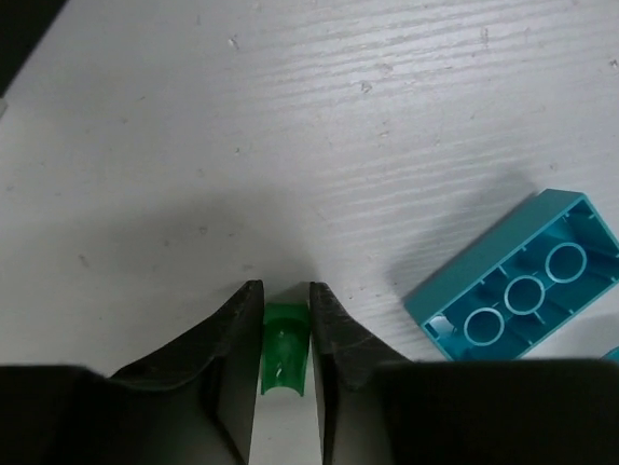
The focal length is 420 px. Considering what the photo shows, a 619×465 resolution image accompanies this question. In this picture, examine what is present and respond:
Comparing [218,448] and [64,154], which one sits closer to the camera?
[218,448]

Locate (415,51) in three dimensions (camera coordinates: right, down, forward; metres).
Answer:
(0.035, -0.059, 0.140)

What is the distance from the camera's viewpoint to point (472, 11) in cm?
13.8

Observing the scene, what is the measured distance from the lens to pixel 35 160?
139 millimetres

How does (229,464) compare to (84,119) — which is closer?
(229,464)

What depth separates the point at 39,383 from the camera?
0.03m

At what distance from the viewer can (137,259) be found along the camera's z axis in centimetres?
14.7

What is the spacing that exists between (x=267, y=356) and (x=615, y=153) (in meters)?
0.14

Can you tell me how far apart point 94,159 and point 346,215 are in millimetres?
88

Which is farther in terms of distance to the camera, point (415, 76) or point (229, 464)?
point (415, 76)

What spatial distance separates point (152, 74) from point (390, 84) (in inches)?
3.07

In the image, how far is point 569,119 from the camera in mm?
146

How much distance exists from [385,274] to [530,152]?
0.07 m

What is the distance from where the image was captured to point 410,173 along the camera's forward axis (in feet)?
0.48

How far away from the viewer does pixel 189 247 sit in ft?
0.48

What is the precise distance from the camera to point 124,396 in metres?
0.04

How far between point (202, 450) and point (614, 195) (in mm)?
160

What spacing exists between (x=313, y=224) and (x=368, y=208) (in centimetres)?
2.0

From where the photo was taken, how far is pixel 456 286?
136mm

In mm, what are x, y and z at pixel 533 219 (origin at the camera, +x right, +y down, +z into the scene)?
(71, -4, 136)

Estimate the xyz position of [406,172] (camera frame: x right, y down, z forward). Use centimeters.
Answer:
(3.3, -2.1, 14.6)
